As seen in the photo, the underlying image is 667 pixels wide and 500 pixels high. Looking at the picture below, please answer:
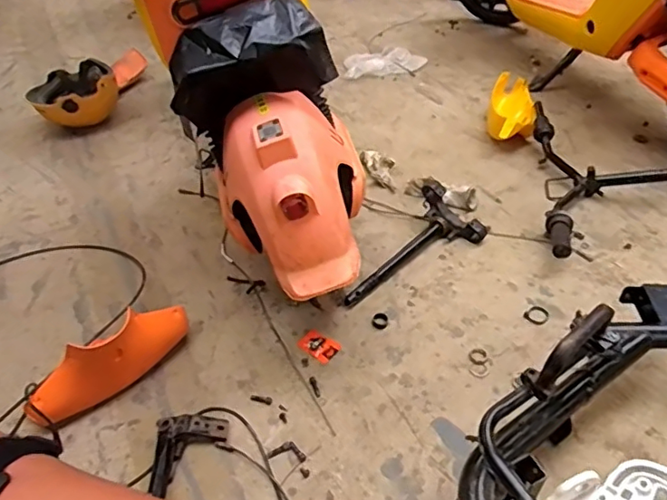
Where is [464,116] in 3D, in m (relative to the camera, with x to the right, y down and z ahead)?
(0.406, -0.417, 1.708)

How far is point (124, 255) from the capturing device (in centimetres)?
117.5

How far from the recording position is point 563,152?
151.2cm

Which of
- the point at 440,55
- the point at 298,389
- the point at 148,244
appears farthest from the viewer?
the point at 440,55

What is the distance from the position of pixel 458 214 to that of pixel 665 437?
1.982 ft

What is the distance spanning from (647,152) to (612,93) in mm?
367

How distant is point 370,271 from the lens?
112.8 centimetres

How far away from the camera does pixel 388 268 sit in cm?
114.4

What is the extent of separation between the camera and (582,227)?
1.283 metres

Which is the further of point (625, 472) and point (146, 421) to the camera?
point (146, 421)

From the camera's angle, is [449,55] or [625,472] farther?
[449,55]

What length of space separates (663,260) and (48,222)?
1391 mm

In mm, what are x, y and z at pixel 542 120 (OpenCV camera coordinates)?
(575, -359, 1526)

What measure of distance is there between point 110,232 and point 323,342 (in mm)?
590

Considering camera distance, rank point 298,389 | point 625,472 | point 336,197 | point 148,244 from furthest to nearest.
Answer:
point 148,244
point 298,389
point 336,197
point 625,472

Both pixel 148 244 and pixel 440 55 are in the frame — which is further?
pixel 440 55

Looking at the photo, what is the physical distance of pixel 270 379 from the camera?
943mm

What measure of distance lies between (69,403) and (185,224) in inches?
20.74

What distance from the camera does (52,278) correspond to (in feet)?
3.634

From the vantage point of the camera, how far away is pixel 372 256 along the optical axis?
3.868 ft

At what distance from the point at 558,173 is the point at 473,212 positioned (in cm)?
29.6

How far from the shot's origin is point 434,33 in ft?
7.538

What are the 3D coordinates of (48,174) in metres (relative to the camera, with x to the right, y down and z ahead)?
(-0.772, -0.205, 1.411)
